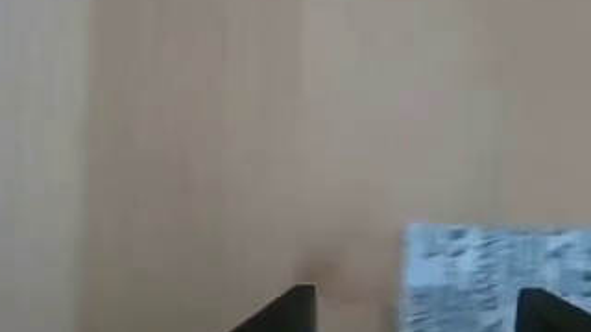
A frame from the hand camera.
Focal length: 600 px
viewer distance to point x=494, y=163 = 13.8 centimetres
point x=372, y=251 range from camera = 13.4 centimetres
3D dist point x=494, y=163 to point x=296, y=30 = 5.6 centimetres
